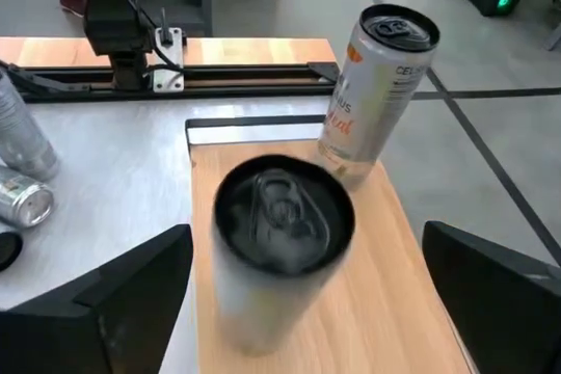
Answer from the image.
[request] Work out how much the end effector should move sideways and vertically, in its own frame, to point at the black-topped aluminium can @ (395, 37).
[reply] right by 2.7 inches, up by 2.7 inches
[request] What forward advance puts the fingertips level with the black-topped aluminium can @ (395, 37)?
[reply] 5.6 inches
